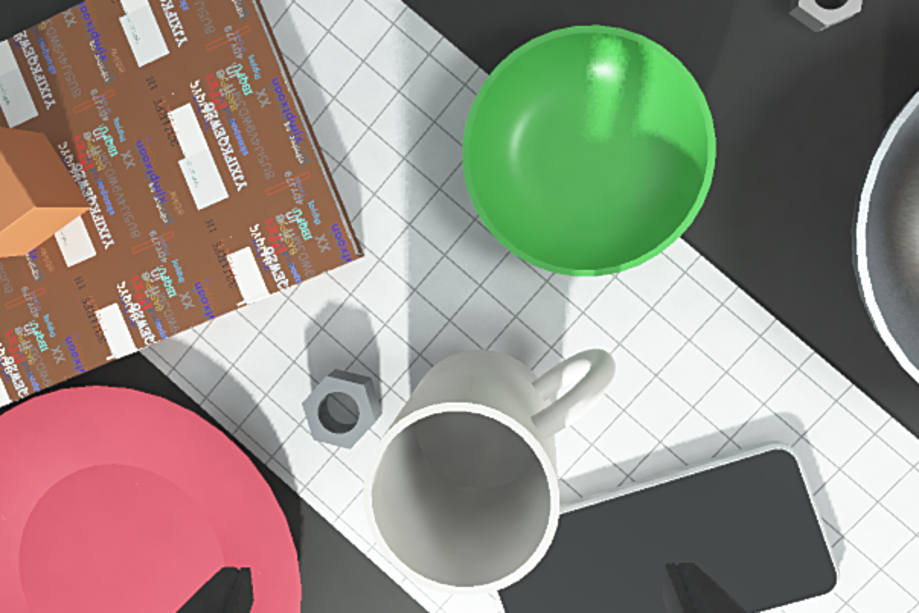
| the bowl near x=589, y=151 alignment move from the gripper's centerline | right by 6.3 cm and up by 4.0 cm |
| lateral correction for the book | left |
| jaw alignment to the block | left by 19.3 cm and up by 2.6 cm |
